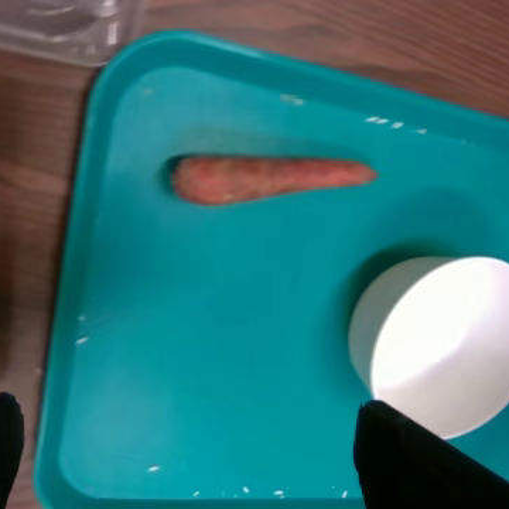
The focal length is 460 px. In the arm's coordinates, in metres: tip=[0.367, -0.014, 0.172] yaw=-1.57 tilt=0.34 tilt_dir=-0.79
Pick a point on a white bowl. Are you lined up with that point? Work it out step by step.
White bowl: pixel (446, 324)
Spot straight below the gripper: (115, 248)
Gap right in the picture ≈ 0.234 m
Gap up in the picture ≈ -0.065 m
Picture right, in the arm's axes = (cos(yaw), sin(yaw)) = (cos(-1.57), sin(-1.57)) = (0.001, -1.000)
Picture up, in the arm's axes = (-sin(yaw), cos(yaw)) = (1.000, 0.001)
Move = gap right · picture right + gap up · picture up = 0.234 · (0.001, -1.000) + (-0.065) · (1.000, 0.001) = (-0.065, -0.234) m
Goal = tip + move = (0.367, -0.014) + (-0.065, -0.234) = (0.302, -0.248) m
Length of the move = √((-0.065)² + (-0.234)²) = 0.243 m
Lined up (within 0.02 m)? 0.243 ≥ 0.02, so no
